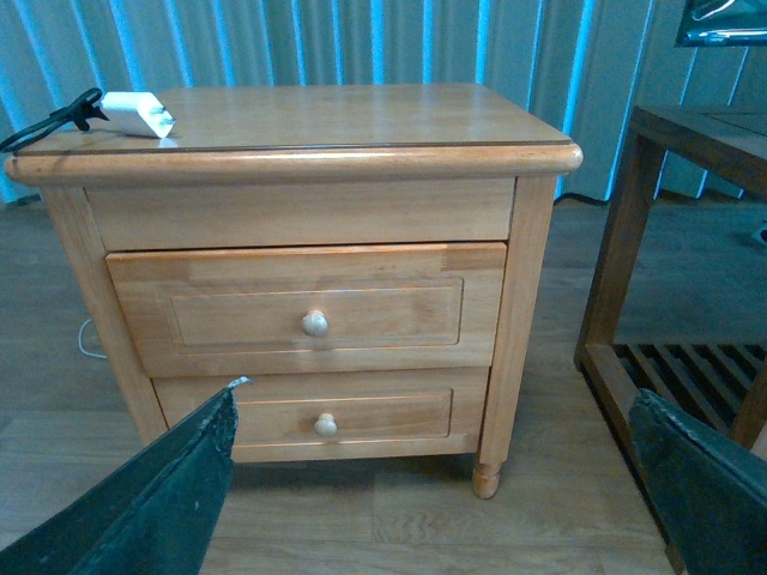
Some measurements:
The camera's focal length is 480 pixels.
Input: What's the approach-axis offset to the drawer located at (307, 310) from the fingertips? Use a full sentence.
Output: For the fingertips to be even with the drawer located at (307, 310), the arm must advance 0.33 m.
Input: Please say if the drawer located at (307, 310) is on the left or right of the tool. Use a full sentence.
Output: The drawer located at (307, 310) is positioned to the gripper's left.
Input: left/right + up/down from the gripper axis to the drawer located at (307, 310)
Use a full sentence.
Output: To line the gripper up with the drawer located at (307, 310) in its own frame, it should move 0.09 m to the left and 0.18 m down.
